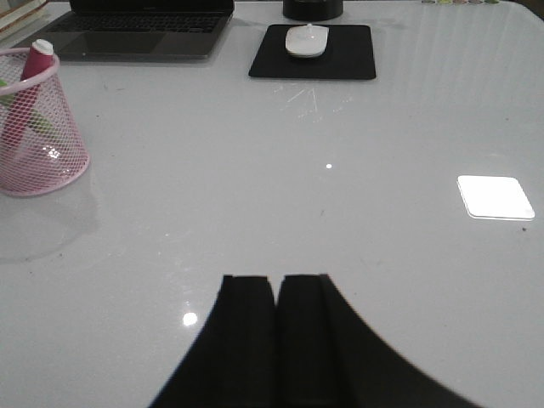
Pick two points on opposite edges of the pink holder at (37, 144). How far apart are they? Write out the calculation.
Physical size ≈ 12.7 cm
Edge pixels: (45, 40), (45, 193)
Size in pixels = 193 − 40 = 153 px
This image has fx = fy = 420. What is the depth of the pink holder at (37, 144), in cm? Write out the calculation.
Depth = focal length × physical size / size in pixels = 420 × 12.7 / 153 = 34.9 cm
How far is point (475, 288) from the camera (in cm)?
27.8
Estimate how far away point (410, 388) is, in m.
0.066
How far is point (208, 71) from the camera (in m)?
0.565
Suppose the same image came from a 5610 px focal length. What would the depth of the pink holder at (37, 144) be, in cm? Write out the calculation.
Depth = focal length × physical size / size in pixels = 5610 × 12.7 / 153 = 465.7 cm
